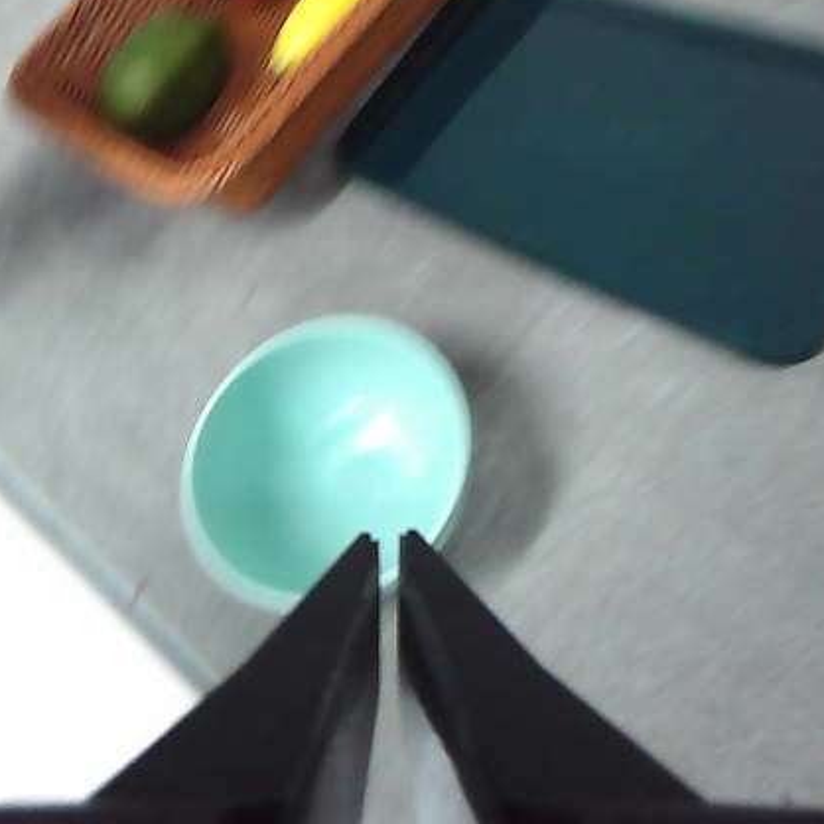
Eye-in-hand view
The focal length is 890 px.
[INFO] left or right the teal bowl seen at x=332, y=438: Left
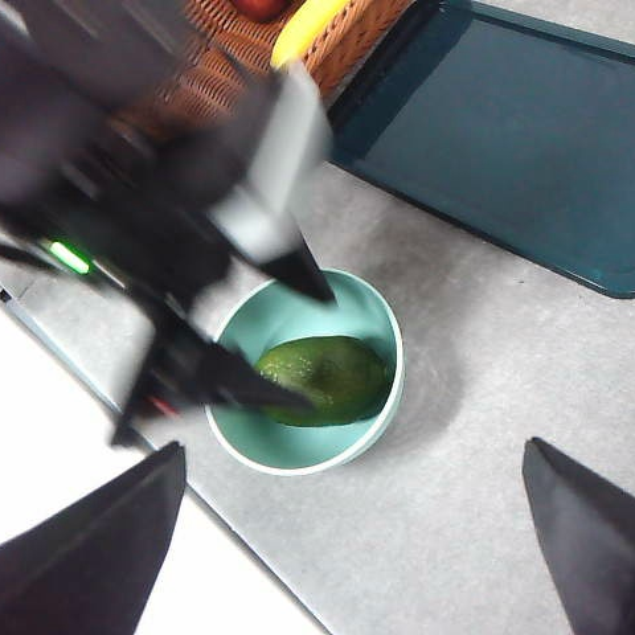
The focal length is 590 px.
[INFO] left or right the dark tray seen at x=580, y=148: Right
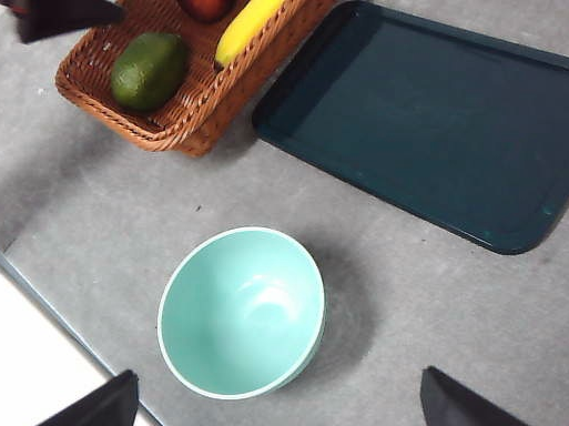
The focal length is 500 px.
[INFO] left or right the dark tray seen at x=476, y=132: Right
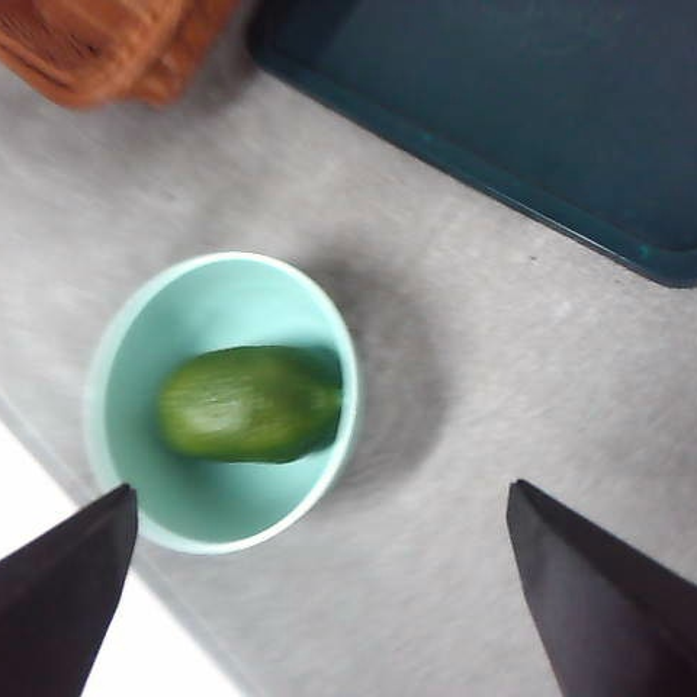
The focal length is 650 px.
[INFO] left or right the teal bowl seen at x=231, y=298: Left
